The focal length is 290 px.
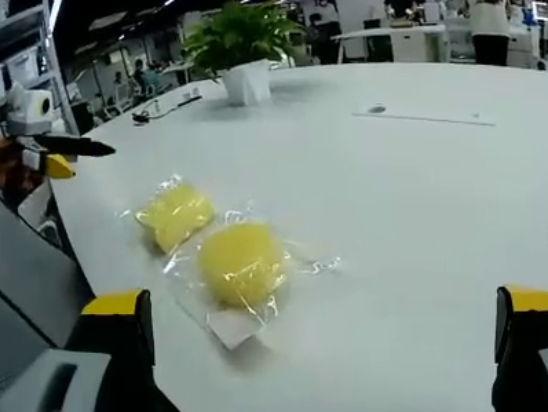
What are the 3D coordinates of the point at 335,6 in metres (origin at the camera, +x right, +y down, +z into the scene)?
(1.077, -3.899, 4.628)

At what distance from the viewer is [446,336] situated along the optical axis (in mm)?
170

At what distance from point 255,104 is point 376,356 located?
79.6cm

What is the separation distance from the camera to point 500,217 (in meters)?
0.24

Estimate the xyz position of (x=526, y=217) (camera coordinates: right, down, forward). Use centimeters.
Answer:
(25.9, 2.3, 21.9)

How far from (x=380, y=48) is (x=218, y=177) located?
4.17 m

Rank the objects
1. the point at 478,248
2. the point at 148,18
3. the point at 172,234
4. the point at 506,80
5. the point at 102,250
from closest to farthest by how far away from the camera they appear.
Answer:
the point at 478,248, the point at 172,234, the point at 102,250, the point at 506,80, the point at 148,18

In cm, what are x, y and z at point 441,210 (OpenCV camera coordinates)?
(17.9, 0.9, 27.7)

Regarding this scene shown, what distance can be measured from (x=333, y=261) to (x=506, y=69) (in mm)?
929

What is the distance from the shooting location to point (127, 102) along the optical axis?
4936mm

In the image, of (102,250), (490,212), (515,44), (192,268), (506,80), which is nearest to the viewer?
(490,212)

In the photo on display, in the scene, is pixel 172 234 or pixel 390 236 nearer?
pixel 390 236

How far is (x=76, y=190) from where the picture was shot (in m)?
0.65

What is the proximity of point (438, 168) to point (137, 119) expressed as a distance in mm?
1200

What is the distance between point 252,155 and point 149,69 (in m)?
6.11

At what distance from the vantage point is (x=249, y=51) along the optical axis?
74.8 cm

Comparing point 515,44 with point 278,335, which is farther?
point 515,44

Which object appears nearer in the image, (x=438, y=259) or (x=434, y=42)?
(x=438, y=259)

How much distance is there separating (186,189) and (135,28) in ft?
22.27

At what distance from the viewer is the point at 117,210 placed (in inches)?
19.23

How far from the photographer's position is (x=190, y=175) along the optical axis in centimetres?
52.5

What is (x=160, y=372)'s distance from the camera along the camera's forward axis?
8.31 inches

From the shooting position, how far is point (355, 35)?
2.94 metres
